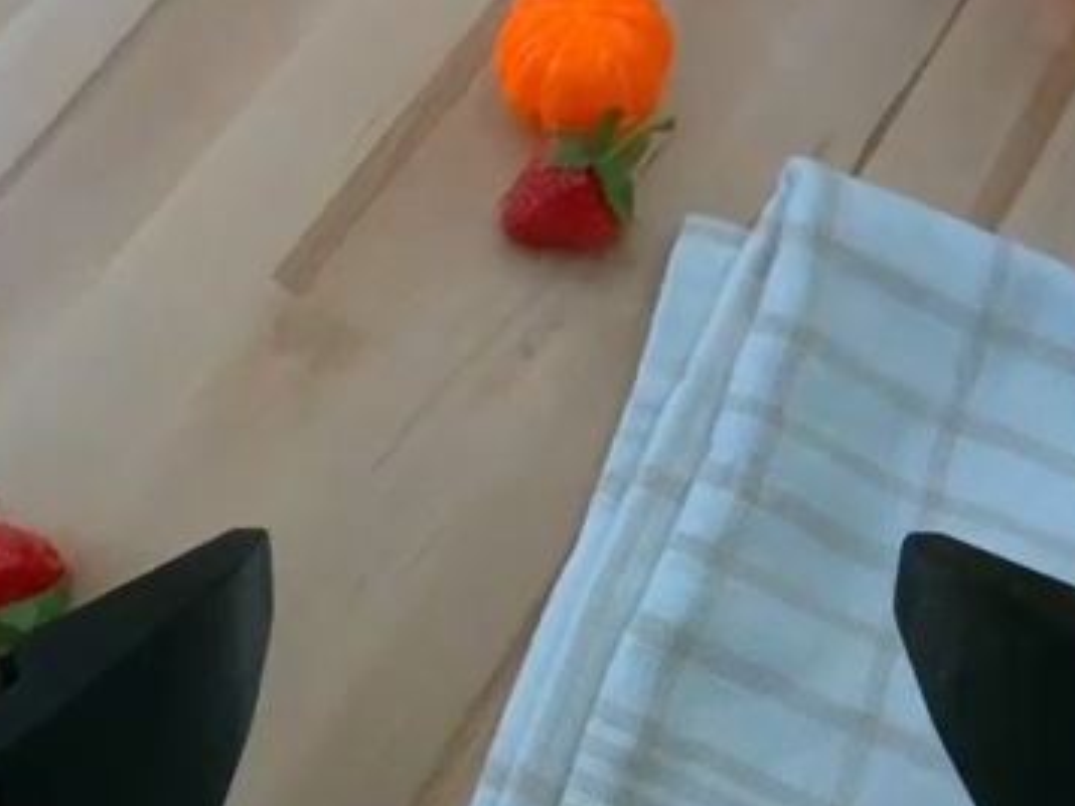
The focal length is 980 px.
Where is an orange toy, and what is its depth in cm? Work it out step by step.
Position in the image: (590, 34)
Edges: (496, 48), (671, 48)
Apparent span = 671 - 496 = 175 px
True span ≈ 5.1 cm
Depth = focal length · true span / apparent span = 980 · 5.1 / 175 = 28.6 cm
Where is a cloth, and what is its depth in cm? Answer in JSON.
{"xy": [898, 387], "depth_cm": 24.6}
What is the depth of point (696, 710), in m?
0.226
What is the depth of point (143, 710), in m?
0.076
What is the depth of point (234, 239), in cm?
29.9
